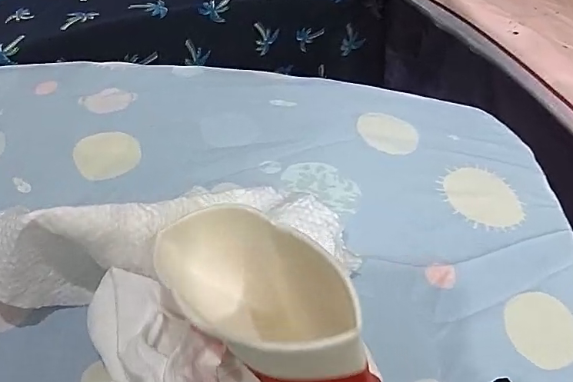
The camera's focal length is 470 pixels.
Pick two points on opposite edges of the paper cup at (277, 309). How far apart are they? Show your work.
Actual size ≈ 3.7 cm
Opposite edges: (230, 351), (334, 261)
Apparent size = √((334 - 230)² + (351 - 261)²) = 138 px
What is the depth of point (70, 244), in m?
0.190
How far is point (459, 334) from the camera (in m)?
0.240
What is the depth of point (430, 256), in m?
0.272
